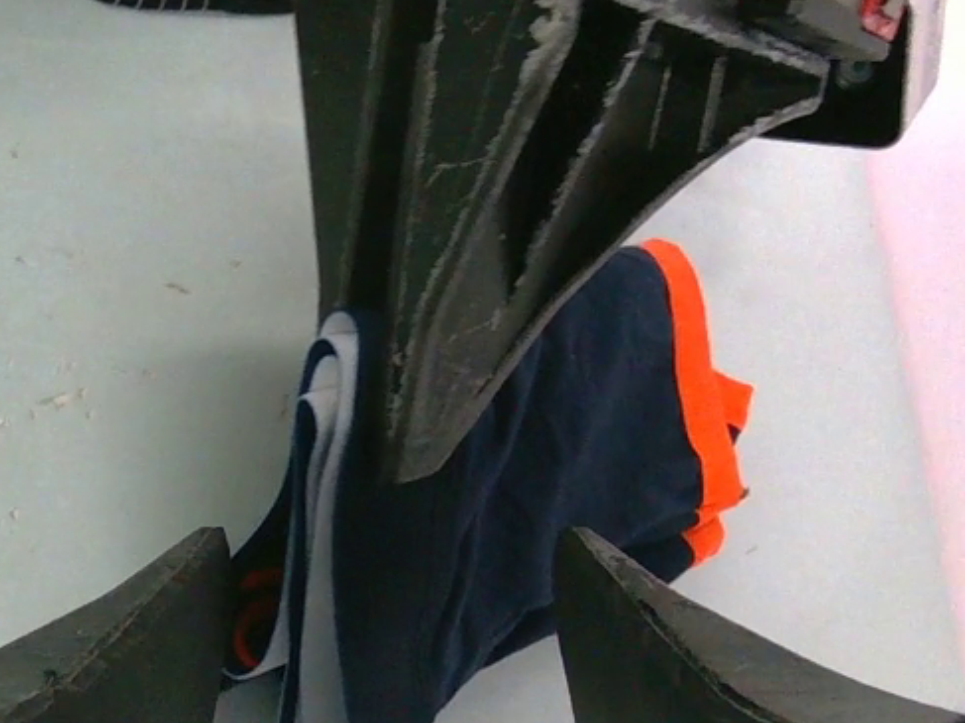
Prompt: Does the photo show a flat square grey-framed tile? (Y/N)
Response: N

Prompt: Where in the image do you see the navy brief, and how far from the camera (in millimeters)?
Response: (557,464), 216 mm

